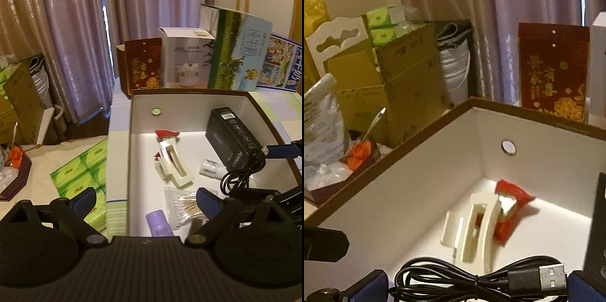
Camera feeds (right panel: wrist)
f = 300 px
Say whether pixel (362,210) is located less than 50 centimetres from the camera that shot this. yep
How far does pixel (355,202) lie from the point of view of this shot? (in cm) The depth is 25 centimetres.
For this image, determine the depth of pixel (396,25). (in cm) That's 120 centimetres.
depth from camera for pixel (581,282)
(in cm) It's roughly 11 centimetres from the lens.
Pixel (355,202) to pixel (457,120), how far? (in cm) Straight line: 14 centimetres.
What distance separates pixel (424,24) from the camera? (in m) 1.22 metres.
